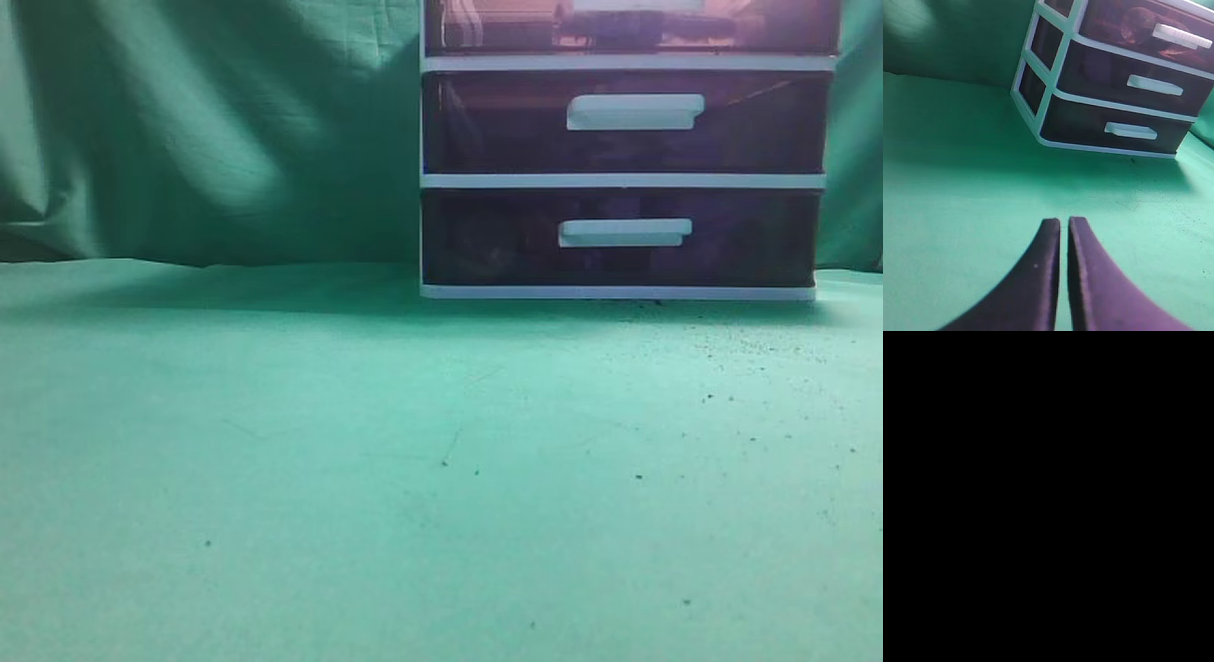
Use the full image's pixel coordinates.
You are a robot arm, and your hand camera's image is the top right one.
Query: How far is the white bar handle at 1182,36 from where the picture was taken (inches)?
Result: 21.3in.
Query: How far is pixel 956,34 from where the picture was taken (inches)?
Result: 25.9in.
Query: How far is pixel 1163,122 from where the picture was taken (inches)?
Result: 26.3in.
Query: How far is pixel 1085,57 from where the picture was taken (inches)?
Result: 21.1in.
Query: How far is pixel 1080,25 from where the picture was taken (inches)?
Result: 20.1in.
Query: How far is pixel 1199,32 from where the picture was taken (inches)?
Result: 22.5in.
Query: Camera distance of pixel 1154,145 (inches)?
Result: 27.4in.
